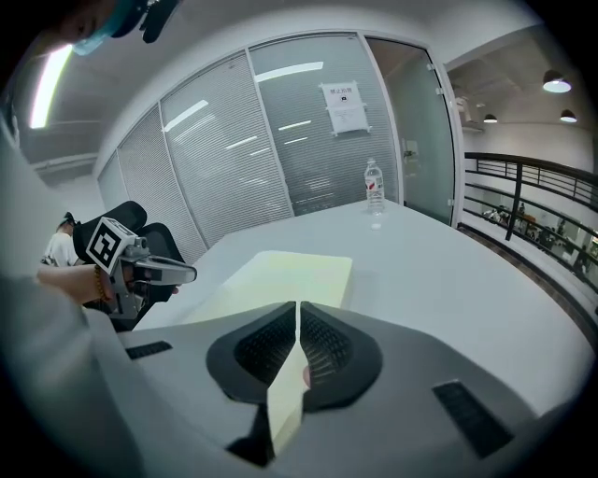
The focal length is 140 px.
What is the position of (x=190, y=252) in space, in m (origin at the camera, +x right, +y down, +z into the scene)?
(-1.353, 0.204, 1.487)

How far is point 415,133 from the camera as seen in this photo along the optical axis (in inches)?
38.98

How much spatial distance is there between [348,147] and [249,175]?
0.896m

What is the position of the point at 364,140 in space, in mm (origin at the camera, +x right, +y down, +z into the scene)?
(570, -840, 1040)

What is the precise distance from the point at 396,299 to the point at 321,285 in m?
0.135

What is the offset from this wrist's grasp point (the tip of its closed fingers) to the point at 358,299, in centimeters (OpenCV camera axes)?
(11.2, 6.0, 12.5)

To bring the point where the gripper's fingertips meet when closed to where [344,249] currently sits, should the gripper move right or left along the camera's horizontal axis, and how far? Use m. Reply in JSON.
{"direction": "right", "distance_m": 0.131}

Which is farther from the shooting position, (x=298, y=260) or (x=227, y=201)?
(x=227, y=201)

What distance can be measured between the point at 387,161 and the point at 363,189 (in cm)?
35.3

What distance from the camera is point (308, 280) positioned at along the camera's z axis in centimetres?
23.0

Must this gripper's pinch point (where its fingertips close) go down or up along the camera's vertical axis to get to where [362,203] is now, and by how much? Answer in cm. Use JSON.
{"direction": "up", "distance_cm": 23.5}

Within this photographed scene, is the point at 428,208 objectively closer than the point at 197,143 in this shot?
No

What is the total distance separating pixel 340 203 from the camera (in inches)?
50.55

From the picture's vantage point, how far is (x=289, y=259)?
0.308 meters

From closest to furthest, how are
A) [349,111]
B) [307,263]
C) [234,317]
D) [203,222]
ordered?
[234,317] < [307,263] < [349,111] < [203,222]

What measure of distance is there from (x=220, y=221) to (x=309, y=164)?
3.408ft

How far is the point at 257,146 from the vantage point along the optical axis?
1.068 metres

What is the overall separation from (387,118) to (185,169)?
1.997m

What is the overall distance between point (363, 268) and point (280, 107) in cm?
136.6

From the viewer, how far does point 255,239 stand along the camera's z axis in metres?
0.648

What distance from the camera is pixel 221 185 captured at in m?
1.197

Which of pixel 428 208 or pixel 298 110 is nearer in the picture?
pixel 298 110

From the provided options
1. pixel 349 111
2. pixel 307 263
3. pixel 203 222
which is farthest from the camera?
pixel 203 222

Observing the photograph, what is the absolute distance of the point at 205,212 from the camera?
1301mm

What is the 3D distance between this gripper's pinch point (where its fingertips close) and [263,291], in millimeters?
145

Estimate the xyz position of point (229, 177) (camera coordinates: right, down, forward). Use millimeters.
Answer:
(-649, -537, 1173)

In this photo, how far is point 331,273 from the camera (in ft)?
0.764
